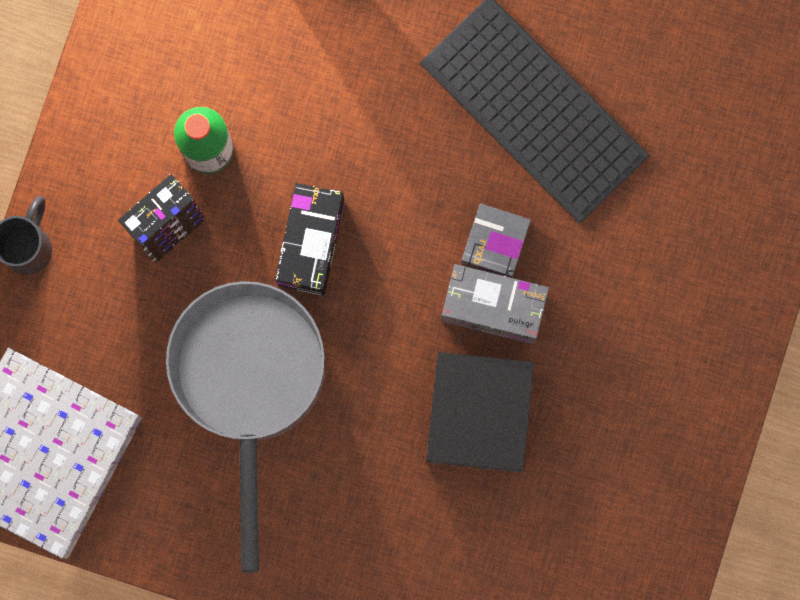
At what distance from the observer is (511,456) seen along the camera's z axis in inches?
120.18

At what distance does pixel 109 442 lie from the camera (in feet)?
10.04

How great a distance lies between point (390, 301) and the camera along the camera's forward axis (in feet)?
10.27

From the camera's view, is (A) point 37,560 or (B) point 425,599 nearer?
(B) point 425,599

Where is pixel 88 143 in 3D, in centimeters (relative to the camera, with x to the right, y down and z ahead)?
(-41.3, -20.7, 315.5)

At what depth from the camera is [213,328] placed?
3.12 meters

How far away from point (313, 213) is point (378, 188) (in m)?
0.12

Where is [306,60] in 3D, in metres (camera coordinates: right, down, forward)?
(-0.124, -0.318, 3.166)

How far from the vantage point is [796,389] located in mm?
3835

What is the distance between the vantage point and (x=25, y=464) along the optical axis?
305.8 cm

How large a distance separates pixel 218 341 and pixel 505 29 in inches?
22.04

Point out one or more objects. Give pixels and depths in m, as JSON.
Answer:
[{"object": "pot", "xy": [246, 376], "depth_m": 3.117}, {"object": "mug", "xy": [25, 241], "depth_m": 3.137}]

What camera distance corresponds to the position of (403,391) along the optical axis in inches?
122.75

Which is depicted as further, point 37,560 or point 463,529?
point 37,560

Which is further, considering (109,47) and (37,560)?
(37,560)

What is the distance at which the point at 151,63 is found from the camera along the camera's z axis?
10.388ft

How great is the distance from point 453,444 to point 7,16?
128.6 cm

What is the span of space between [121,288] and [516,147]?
0.55m
